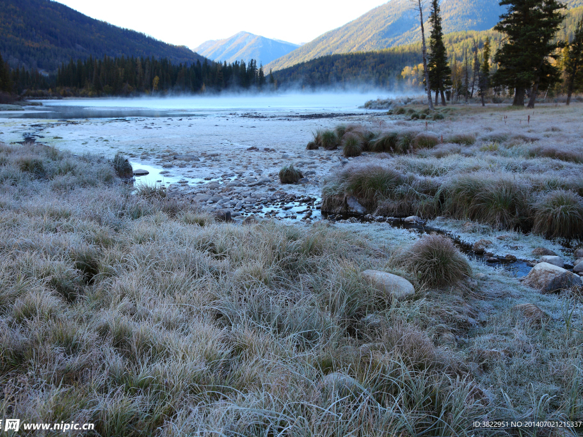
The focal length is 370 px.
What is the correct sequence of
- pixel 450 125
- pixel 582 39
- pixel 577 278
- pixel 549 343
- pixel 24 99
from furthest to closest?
pixel 24 99 → pixel 582 39 → pixel 450 125 → pixel 577 278 → pixel 549 343

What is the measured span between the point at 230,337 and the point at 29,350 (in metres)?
1.26

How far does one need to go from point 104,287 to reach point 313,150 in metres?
13.2

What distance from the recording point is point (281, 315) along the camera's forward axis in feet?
10.1

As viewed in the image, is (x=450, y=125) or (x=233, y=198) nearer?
(x=233, y=198)

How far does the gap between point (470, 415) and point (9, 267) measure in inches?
155

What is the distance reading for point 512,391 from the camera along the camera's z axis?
2459 millimetres

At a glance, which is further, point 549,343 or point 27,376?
point 549,343

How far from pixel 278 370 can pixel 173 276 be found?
1.64 meters

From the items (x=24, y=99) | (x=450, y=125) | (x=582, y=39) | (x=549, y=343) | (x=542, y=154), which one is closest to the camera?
(x=549, y=343)

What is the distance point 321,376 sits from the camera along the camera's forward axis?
2.34 metres

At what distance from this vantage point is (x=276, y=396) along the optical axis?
6.73 feet

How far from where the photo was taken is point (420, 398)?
212 cm

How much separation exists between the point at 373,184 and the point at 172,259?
5.15 metres

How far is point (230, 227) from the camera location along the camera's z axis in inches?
207

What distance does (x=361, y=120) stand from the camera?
28165 mm

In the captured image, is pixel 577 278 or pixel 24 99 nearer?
pixel 577 278

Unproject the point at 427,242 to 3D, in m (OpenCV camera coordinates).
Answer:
(1.61, 0.29, 4.45)

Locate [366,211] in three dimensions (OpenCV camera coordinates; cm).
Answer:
(155, -15, 774)

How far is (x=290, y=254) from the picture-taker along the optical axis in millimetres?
4328

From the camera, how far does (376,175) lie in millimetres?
8005

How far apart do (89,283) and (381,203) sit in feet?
18.4

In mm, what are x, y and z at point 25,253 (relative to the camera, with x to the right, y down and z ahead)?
(-2733, 354, 3790)
